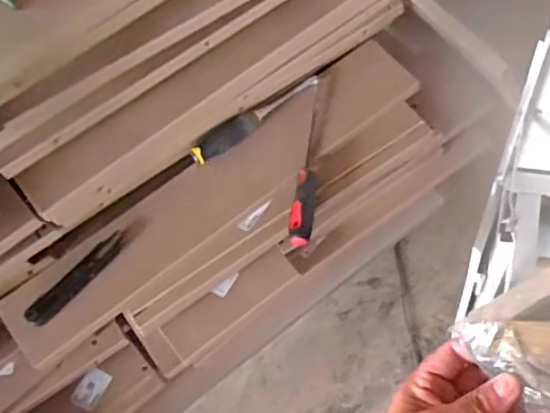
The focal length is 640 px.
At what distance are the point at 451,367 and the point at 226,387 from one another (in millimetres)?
1093

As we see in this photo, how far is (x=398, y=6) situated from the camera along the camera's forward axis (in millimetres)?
981

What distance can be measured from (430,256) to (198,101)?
0.745m

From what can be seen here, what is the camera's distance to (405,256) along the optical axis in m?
1.465

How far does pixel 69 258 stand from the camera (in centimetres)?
89.9

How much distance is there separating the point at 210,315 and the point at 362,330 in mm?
582

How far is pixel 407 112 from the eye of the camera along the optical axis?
95.6 centimetres

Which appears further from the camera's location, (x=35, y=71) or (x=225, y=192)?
(x=225, y=192)

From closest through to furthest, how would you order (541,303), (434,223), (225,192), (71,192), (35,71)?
1. (541,303)
2. (35,71)
3. (71,192)
4. (225,192)
5. (434,223)

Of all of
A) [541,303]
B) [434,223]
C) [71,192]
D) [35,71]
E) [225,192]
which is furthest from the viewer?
[434,223]

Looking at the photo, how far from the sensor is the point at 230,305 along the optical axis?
92.9cm

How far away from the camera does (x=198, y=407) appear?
4.662ft

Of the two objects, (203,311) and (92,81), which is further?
(203,311)

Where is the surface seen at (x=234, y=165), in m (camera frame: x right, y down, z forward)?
(-0.054, -0.057, 0.960)

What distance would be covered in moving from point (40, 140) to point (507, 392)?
0.642m

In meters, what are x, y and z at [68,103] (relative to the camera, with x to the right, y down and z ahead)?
(-0.233, -0.115, 0.809)

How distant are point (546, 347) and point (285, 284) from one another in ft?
1.945

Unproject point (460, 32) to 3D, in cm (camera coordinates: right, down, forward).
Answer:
(27.5, -25.4, 94.5)

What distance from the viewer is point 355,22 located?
95.5 centimetres

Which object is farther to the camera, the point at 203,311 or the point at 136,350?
the point at 136,350

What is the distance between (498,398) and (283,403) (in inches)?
42.19

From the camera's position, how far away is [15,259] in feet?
3.043

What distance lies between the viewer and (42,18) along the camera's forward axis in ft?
2.513
